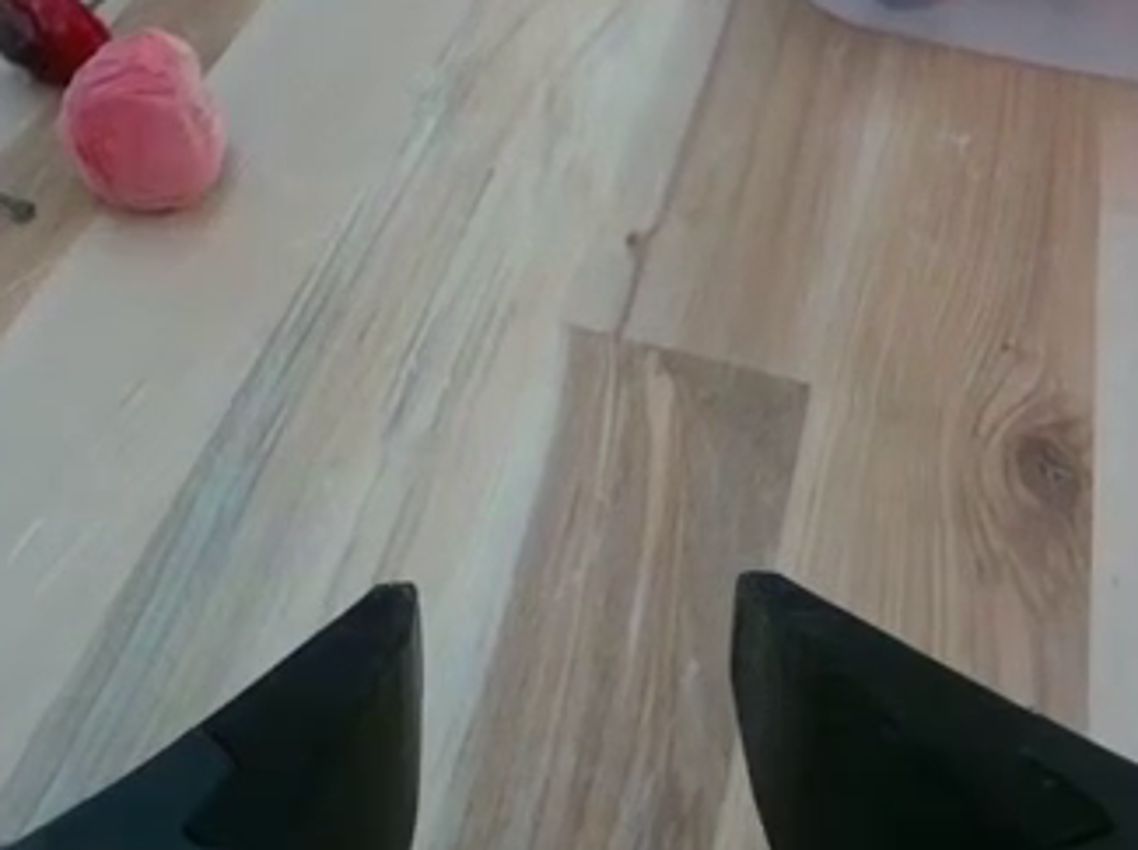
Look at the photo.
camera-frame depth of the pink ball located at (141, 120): 19.6 cm
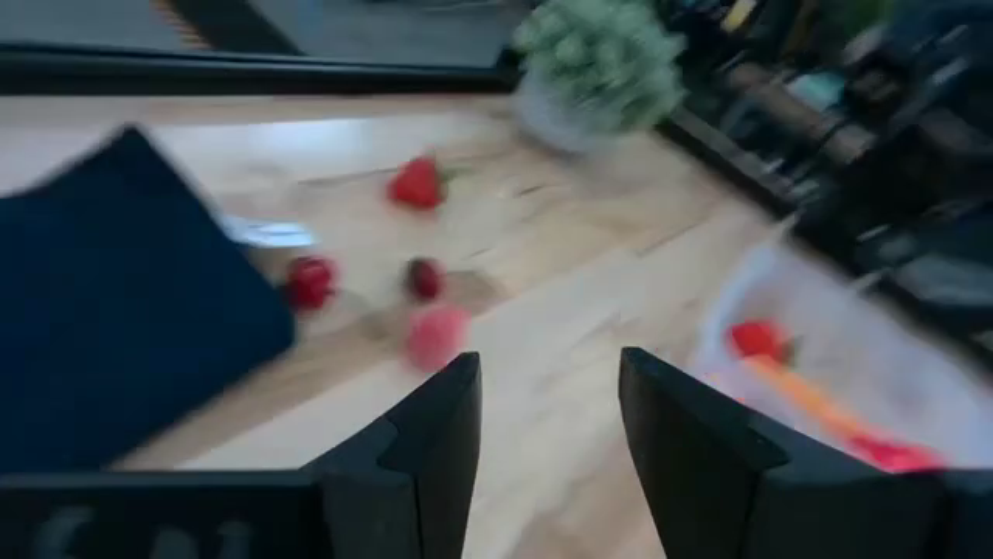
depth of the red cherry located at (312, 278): 22.5 cm
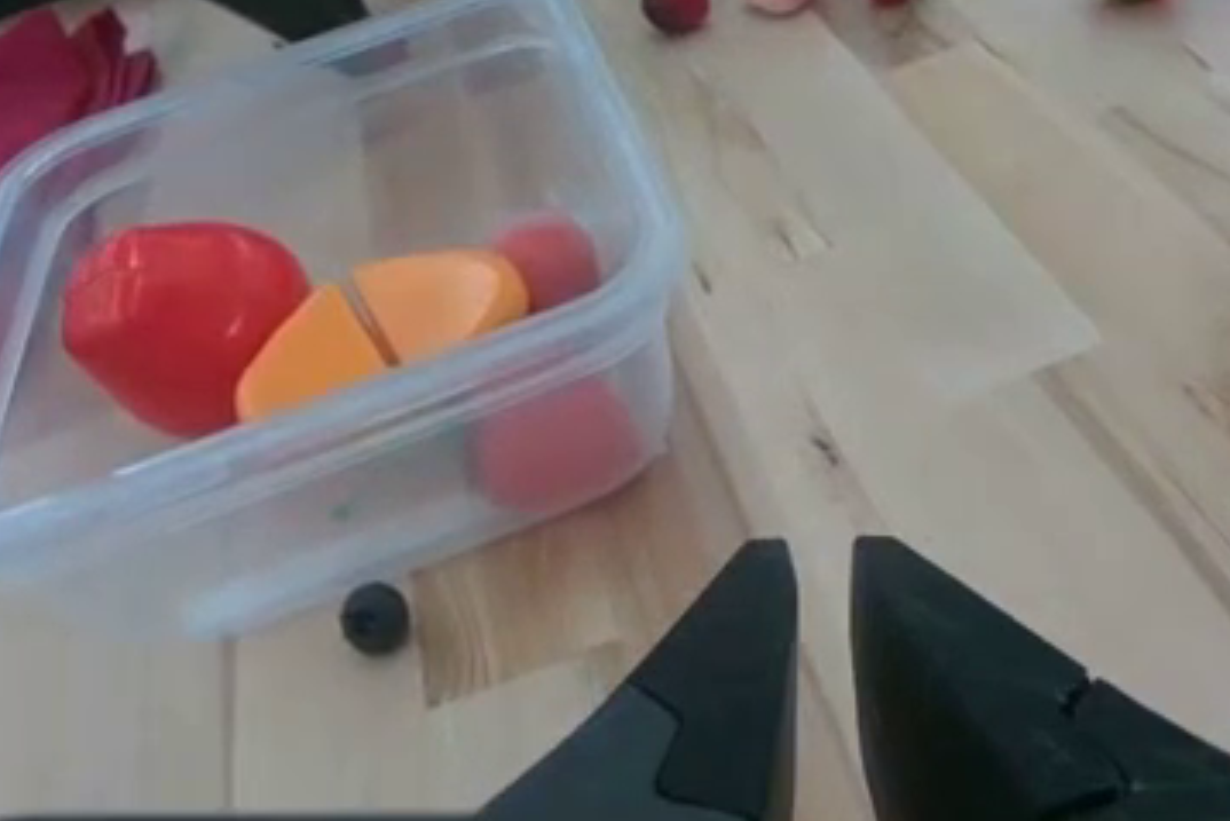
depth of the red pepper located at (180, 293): 27.9 cm
